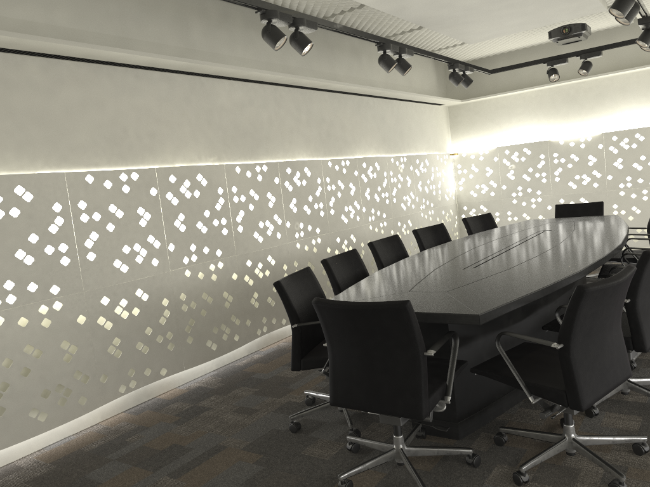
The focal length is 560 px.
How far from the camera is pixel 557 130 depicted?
6707 millimetres

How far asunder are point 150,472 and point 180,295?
4.49 feet

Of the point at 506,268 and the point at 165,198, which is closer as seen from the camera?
the point at 506,268

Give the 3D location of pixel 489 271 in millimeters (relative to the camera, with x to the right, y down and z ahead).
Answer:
(832, 143, 2842)

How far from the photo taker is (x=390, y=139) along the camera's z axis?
611cm

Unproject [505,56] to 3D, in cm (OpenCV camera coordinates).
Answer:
(222, -230, 691)

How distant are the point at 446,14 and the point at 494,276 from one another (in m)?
1.79

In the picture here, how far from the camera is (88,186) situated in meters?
3.12

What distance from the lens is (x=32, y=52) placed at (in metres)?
2.88

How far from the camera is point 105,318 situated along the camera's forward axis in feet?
10.4

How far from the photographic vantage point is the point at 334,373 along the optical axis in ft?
7.30

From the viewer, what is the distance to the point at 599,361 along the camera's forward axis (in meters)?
2.01

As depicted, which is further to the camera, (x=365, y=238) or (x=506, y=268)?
(x=365, y=238)

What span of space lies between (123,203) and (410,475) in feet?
7.17

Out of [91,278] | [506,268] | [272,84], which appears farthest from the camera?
[272,84]

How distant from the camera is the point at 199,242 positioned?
3.77 metres

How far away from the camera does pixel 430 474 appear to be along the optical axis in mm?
2237

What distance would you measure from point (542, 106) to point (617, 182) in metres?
1.26

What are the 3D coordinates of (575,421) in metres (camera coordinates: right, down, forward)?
(1.13, 0.80, 2.54)

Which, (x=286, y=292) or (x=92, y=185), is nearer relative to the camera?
(x=286, y=292)

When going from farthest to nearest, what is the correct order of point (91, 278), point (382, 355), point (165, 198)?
point (165, 198) > point (91, 278) > point (382, 355)

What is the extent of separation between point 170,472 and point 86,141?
6.09ft

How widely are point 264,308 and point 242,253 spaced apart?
0.48 meters
